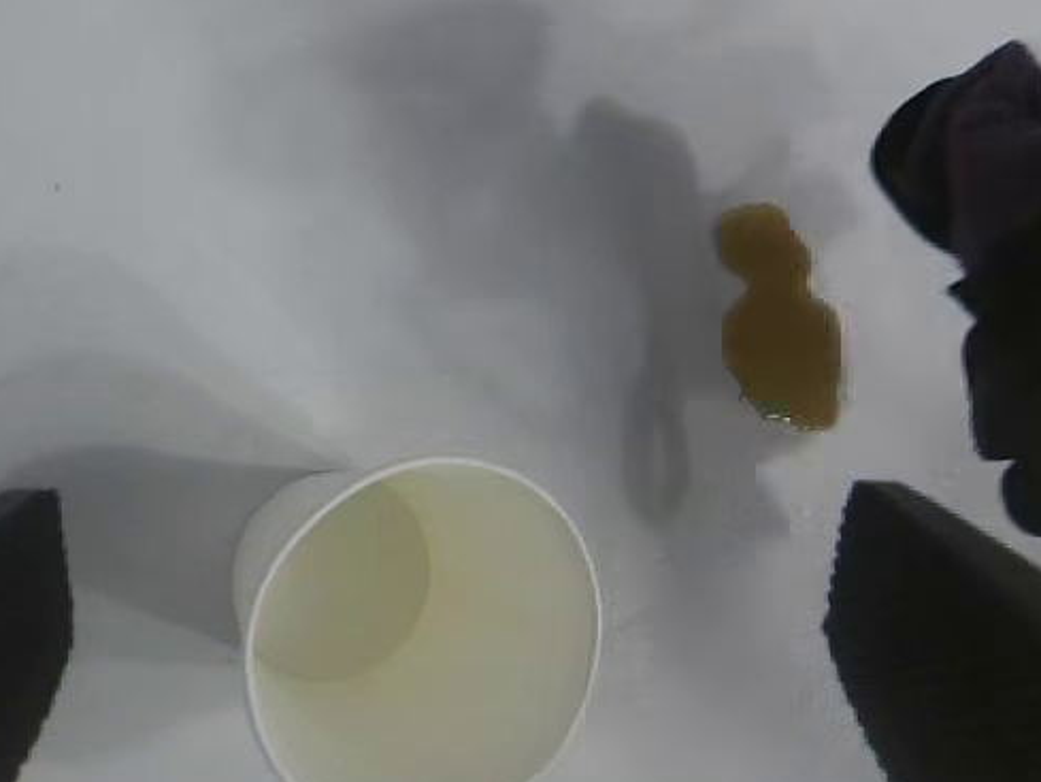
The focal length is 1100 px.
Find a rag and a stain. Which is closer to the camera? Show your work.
Rag: at (1025, 248), depth: about 19.8 cm
Stain: at (780, 333), depth: about 31.6 cm
Depths: 19.8 < 31.6
Closer: rag
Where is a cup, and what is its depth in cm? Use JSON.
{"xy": [424, 642], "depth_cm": 26.6}
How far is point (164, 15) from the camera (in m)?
0.266
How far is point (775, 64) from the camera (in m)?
0.332
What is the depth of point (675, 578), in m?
0.306
